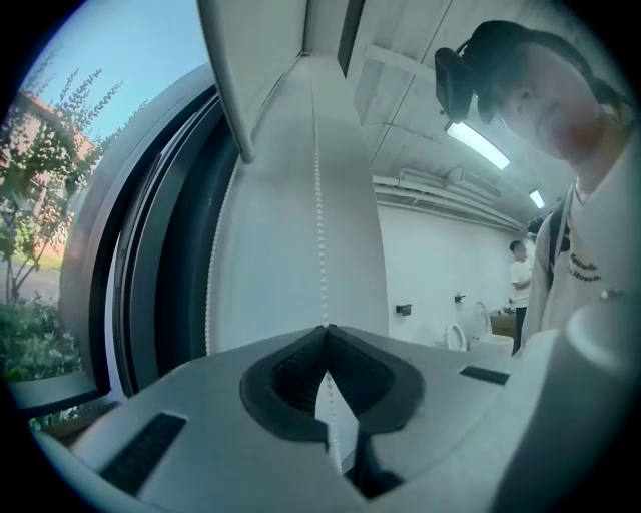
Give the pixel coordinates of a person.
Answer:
(522, 281)

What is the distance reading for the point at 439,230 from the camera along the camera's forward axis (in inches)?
78.82

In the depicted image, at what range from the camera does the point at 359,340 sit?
85mm

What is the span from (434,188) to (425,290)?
1324 millimetres

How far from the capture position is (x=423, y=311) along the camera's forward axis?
1.639 meters

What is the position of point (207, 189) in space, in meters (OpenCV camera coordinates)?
(-0.148, -0.085, 0.160)

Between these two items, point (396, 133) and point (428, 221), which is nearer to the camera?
point (396, 133)

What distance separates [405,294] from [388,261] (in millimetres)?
461

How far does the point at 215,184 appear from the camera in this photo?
0.545 ft

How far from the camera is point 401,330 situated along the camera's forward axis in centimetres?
155.1

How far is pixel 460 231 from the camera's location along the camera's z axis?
206.7cm

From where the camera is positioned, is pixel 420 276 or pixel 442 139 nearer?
pixel 442 139

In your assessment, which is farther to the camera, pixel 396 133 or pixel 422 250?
pixel 422 250

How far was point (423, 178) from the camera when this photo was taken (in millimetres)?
1630

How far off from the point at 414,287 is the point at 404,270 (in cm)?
25.6

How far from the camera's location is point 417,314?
5.325ft

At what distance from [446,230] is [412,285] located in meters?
1.197

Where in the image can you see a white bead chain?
(321,219)

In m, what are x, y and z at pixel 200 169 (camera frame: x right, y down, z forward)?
(-0.168, -0.118, 0.160)
